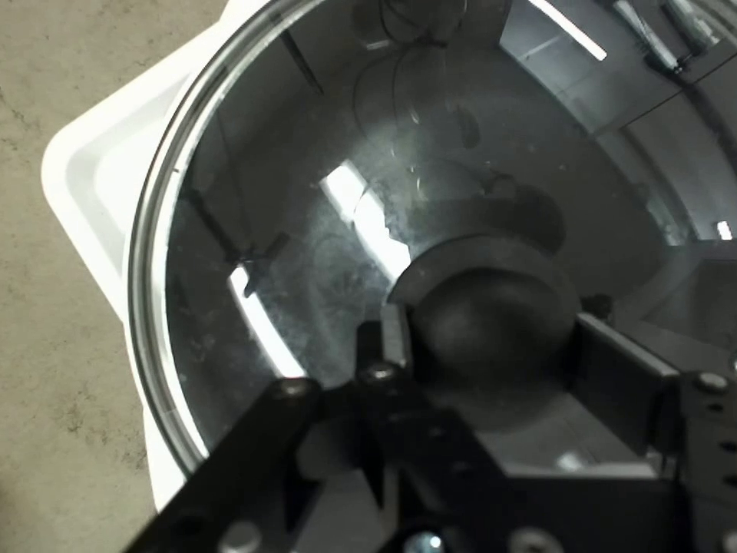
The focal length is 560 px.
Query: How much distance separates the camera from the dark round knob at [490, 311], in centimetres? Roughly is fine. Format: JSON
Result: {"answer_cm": 15}
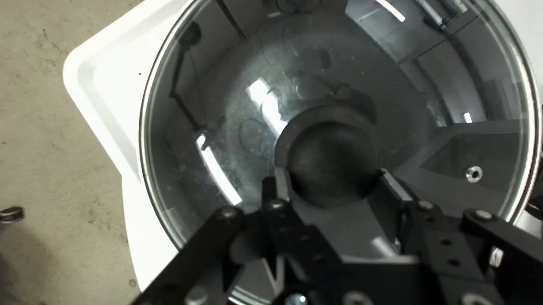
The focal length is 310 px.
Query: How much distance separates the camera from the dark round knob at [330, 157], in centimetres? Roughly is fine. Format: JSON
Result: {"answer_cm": 16}
